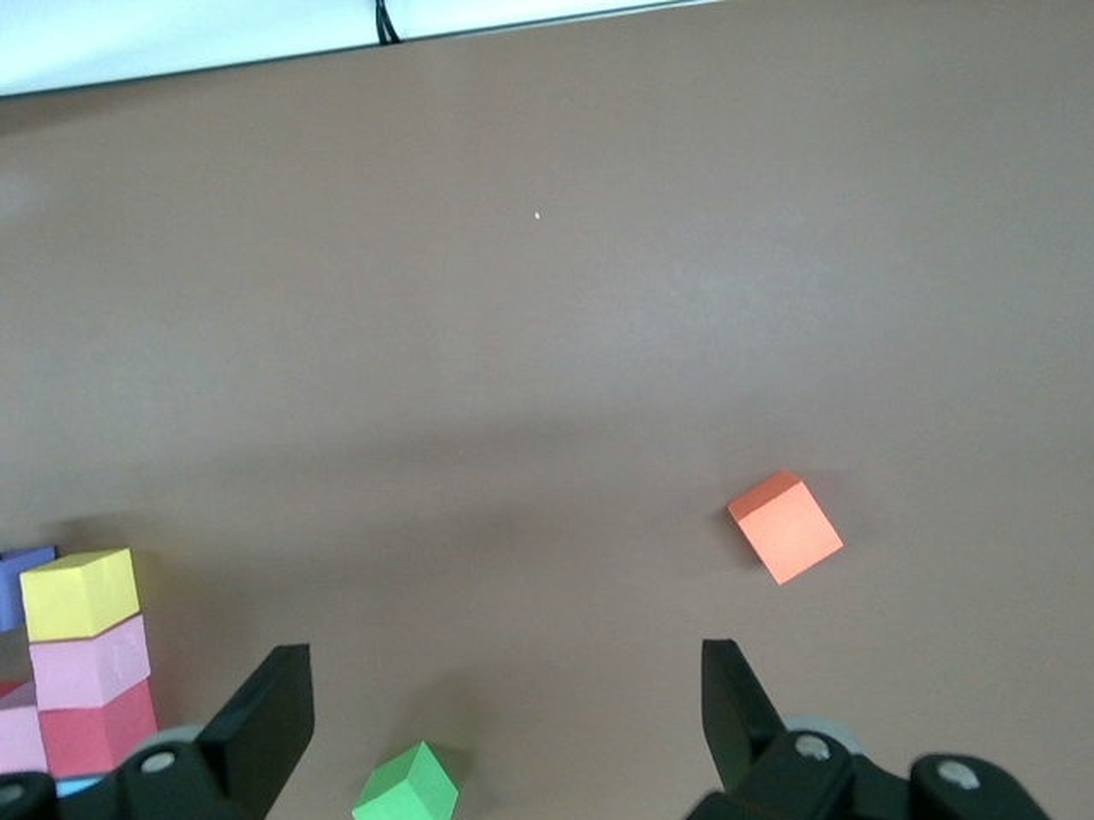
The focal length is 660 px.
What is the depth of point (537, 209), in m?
0.57
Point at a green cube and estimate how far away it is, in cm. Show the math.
Pixel: (412, 786)
Edge pixels: (368, 780), (450, 780)
Size in the image = 450 - 368 = 82 px
True size: about 7.4 cm
Depth = focal length * true size / size in the image = 660 * 7.4 / 82 = 59.6 cm
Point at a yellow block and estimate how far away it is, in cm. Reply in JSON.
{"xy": [81, 593], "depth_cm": 56.6}
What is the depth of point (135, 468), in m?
0.62
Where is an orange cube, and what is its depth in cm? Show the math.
Pixel: (788, 530)
Edge pixels: (753, 546), (818, 504)
Size in the image = sqrt((818 - 753)^2 + (546 - 504)^2) = 77 px
True size: about 6.1 cm
Depth = focal length * true size / size in the image = 660 * 6.1 / 77 = 52.3 cm
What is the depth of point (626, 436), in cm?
58.5
